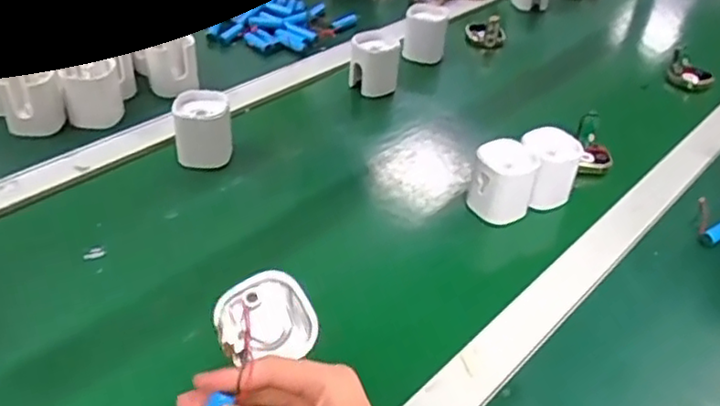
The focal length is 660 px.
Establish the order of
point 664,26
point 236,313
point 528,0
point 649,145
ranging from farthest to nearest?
point 664,26
point 528,0
point 649,145
point 236,313

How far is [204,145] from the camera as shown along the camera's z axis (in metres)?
0.694

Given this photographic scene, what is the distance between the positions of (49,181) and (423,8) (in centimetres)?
55.3

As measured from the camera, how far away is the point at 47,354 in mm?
510

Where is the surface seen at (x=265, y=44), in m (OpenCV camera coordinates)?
(-0.132, -0.221, 0.925)

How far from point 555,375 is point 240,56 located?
62.8 cm

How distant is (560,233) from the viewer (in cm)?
71.3

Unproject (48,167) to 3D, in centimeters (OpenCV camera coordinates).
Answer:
(-32.1, -3.6, 68.2)

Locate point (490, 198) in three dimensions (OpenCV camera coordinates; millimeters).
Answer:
(130, -4, 659)

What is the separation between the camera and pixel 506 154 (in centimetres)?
66.9

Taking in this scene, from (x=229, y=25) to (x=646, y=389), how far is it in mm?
743

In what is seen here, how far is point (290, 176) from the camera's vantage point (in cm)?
70.9

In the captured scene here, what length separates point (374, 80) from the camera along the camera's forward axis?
861mm

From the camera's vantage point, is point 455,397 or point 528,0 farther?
point 528,0

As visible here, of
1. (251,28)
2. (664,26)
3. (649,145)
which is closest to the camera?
(649,145)

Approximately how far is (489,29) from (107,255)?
66.6 centimetres

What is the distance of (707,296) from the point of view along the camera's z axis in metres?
0.601

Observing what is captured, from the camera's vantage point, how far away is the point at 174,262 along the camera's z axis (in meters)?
0.598

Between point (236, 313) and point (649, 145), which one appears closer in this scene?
point (236, 313)

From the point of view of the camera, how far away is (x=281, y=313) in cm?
40.4

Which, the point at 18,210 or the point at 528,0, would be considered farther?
the point at 528,0

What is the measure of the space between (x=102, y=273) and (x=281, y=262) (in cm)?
16.5

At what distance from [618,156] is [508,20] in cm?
49.1
